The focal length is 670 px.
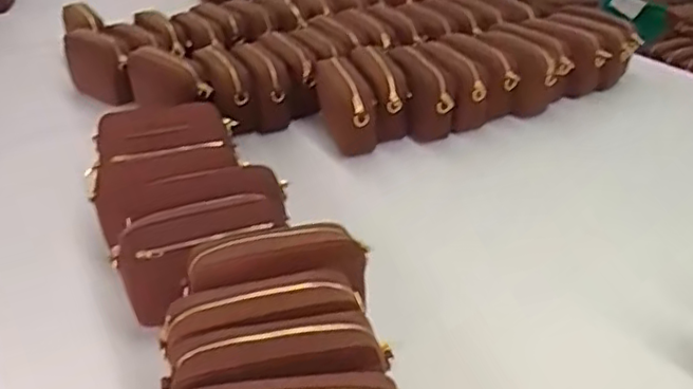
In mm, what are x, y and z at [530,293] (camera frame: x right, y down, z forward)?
(212, 113, 774)

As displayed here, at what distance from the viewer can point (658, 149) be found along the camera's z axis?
1.066 m

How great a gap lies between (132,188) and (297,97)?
1.258 feet

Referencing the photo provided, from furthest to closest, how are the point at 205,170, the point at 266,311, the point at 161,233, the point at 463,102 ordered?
the point at 463,102 > the point at 205,170 > the point at 161,233 > the point at 266,311

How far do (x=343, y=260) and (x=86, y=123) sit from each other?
78.5cm

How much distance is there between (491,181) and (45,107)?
89.5 centimetres

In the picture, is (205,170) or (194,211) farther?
(205,170)

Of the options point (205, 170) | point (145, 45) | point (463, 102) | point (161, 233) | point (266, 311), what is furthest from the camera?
point (145, 45)

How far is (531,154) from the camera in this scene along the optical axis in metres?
1.035

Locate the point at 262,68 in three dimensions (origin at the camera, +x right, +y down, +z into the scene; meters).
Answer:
(-0.146, -0.219, 1.171)

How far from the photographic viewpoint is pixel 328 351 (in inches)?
23.40

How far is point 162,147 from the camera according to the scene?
3.132 feet

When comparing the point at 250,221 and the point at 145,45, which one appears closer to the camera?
the point at 250,221

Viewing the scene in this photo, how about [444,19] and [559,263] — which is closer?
[559,263]

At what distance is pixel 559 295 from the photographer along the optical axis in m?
0.762

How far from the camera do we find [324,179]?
3.637 feet

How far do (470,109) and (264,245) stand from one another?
55.2 cm

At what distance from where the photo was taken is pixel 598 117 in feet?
3.924

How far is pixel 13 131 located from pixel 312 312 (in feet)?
2.974

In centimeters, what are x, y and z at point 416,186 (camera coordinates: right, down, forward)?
(10.6, -1.2, 101.9)

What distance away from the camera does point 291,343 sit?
59.8 cm

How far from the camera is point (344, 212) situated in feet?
3.427

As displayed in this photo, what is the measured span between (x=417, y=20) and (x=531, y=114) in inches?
11.91
